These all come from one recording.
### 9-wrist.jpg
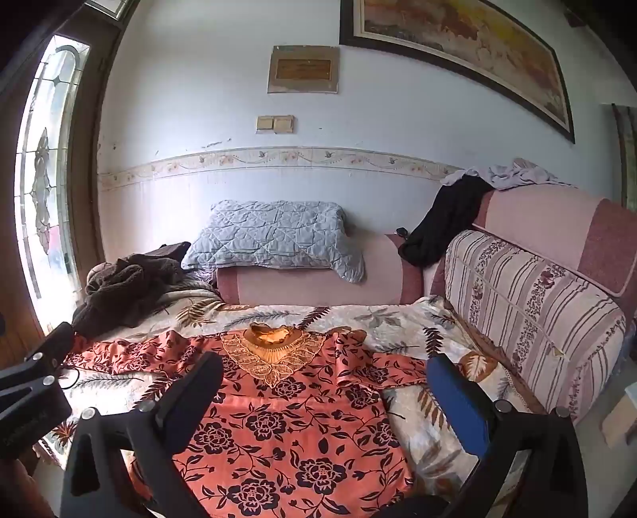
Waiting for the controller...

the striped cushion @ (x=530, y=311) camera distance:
449 millimetres
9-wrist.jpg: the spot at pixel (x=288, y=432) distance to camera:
388 millimetres
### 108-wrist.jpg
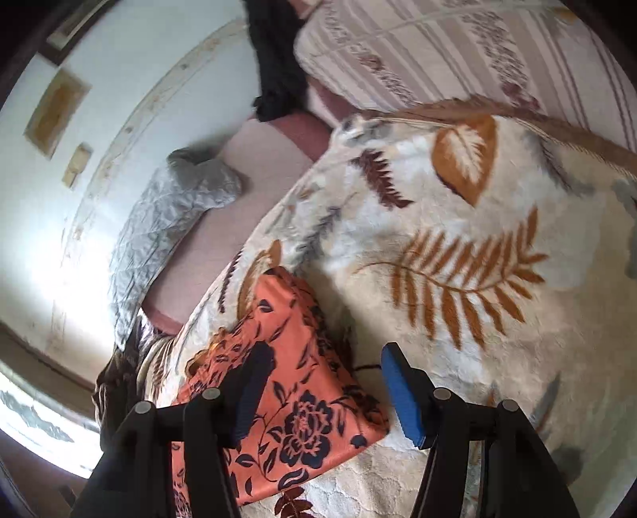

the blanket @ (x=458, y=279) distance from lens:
189 millimetres
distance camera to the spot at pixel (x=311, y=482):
175 millimetres
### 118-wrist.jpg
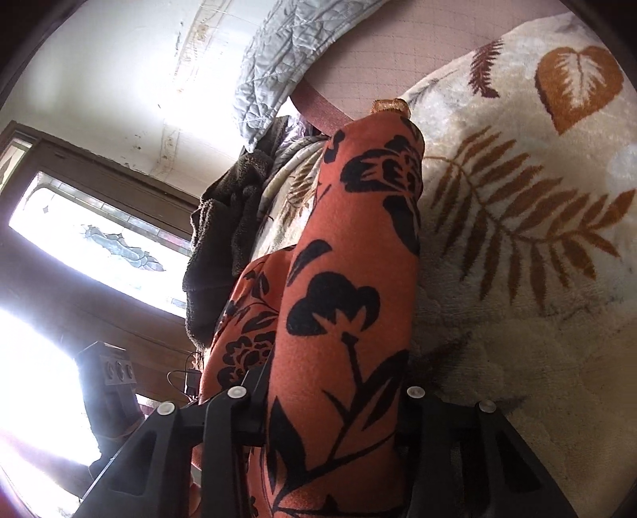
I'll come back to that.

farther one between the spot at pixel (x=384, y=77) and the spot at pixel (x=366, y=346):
The spot at pixel (x=384, y=77)
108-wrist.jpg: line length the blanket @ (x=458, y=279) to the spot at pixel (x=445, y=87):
335 millimetres
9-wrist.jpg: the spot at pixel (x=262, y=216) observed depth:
918 millimetres
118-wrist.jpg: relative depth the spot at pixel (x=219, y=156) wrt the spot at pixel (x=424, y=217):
783 millimetres
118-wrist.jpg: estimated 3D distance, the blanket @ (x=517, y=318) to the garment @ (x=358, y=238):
98 millimetres
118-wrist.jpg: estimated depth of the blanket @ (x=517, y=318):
98 millimetres
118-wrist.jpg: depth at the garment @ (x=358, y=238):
86 millimetres
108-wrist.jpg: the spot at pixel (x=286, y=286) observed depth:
296 millimetres
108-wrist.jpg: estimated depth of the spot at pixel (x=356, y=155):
436 millimetres
